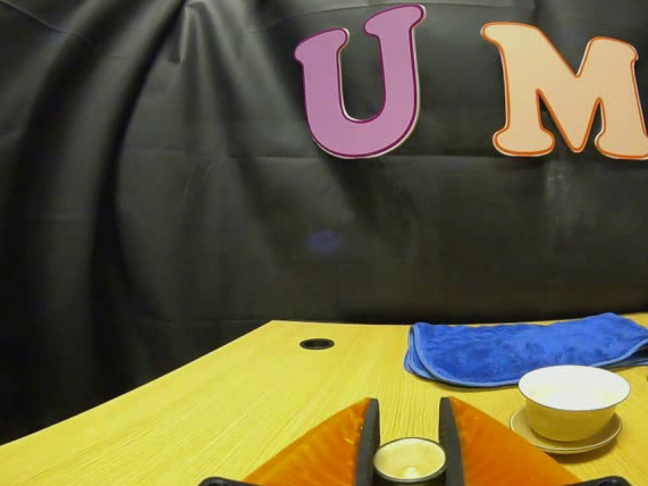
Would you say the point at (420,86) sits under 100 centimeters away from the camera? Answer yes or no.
Yes.
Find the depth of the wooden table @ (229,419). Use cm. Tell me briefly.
About 29.8 centimeters.
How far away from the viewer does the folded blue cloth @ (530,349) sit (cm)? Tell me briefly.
Somewhere near 35.4 centimeters.
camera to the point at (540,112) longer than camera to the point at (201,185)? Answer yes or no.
No.
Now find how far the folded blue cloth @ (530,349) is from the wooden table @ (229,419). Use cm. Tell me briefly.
33.9 centimeters
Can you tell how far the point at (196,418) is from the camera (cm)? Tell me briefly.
Depth: 29.5 centimeters.
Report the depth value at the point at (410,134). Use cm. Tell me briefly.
It's about 60.1 centimeters away.
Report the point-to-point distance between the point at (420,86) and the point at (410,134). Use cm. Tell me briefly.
Looks like 11.0 centimeters.
